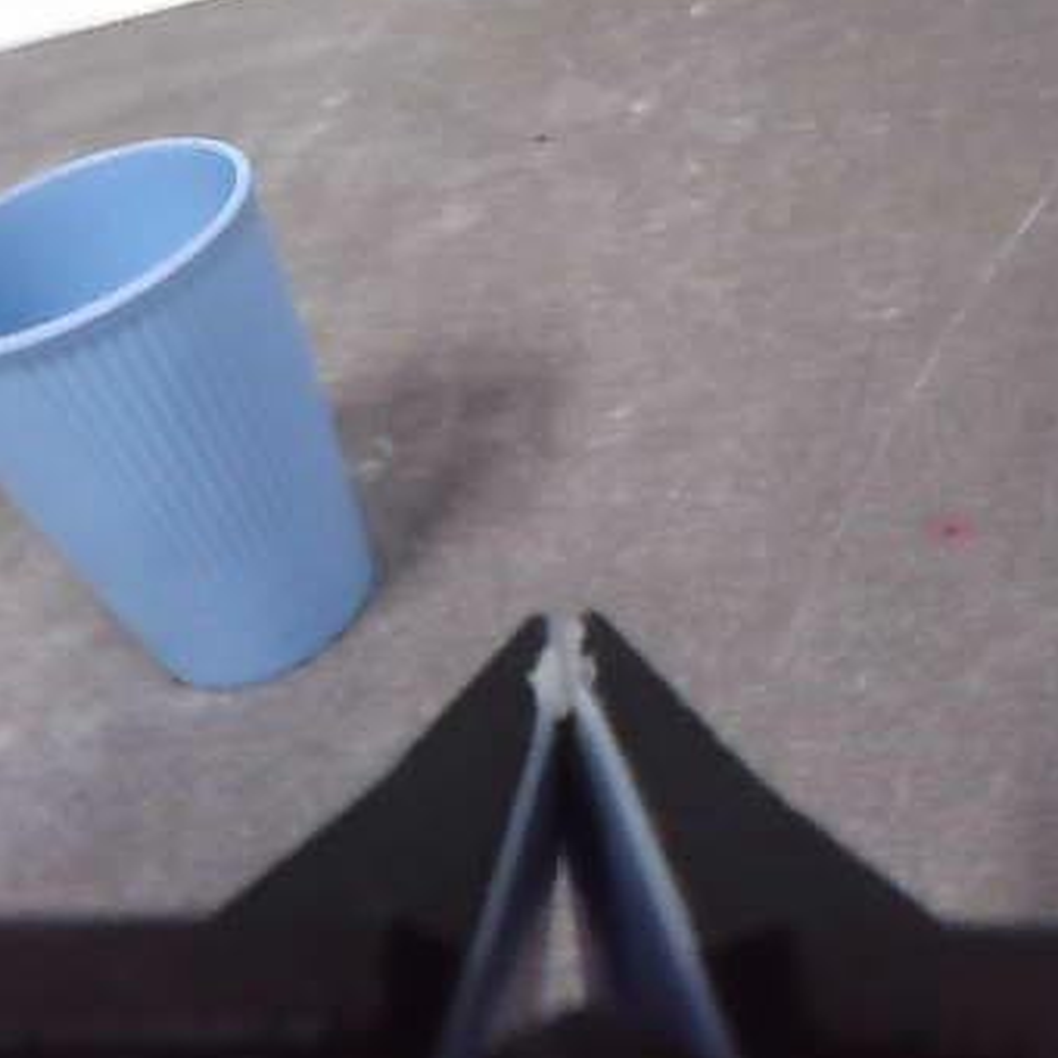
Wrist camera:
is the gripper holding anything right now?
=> No, it's empty.
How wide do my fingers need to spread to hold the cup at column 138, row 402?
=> 7.0 centimetres
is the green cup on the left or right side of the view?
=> Left, but the cup is blue, not green.
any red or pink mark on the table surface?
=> Yes, a small one on the right.
